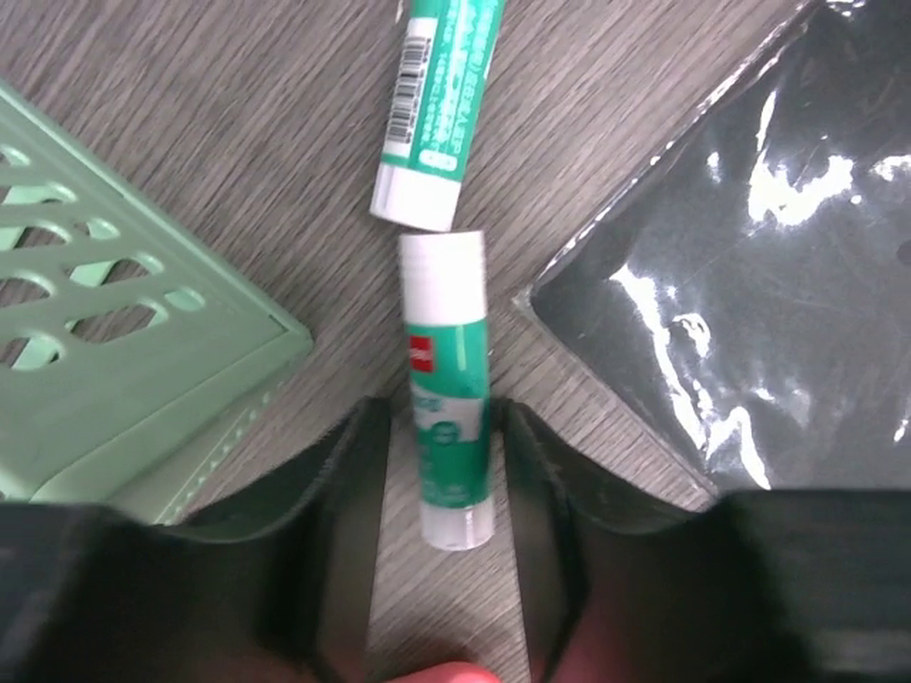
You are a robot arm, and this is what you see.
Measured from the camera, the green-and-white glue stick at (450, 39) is 4.5 inches away.
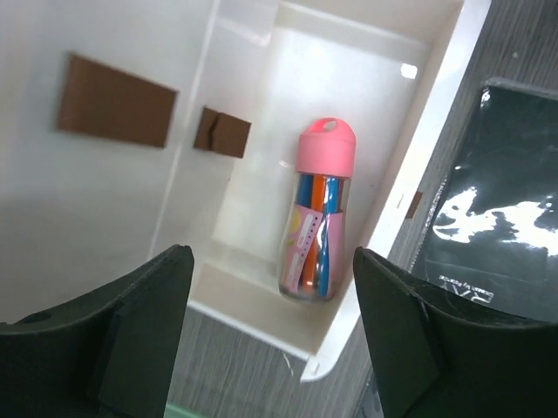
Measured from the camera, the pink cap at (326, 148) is 9.2 inches away.
